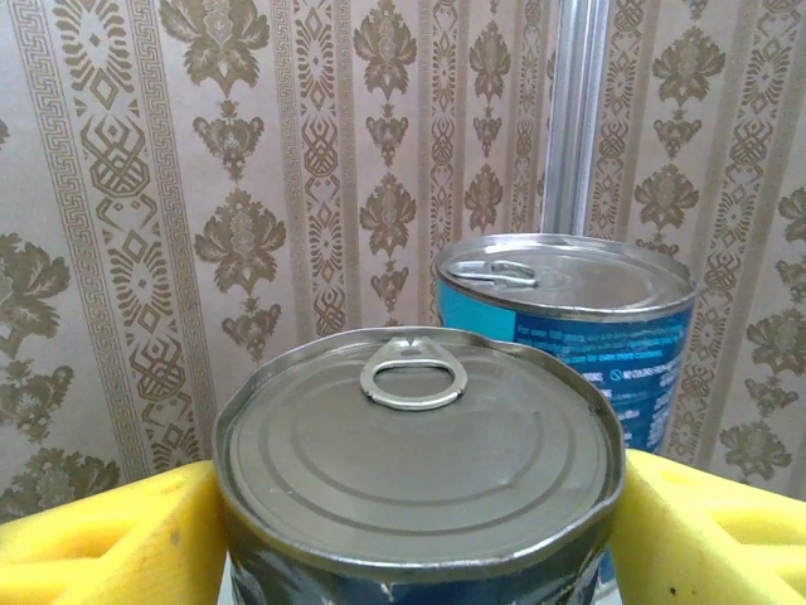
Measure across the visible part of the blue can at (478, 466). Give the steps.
Actual size ~ 6.6 cm
Endpoints: (215, 466), (625, 466)
Size in the image = 625 - 215 = 410 px
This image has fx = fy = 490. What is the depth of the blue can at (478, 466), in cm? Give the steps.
Depth = focal length * actual size / size in the image = 490 * 6.6 / 410 = 7.9 cm
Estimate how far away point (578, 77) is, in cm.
56.4
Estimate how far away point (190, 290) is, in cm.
32.6
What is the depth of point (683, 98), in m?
0.515
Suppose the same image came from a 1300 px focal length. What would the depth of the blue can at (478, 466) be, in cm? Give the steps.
Depth = focal length * actual size / size in the image = 1300 * 6.6 / 410 = 20.9 cm
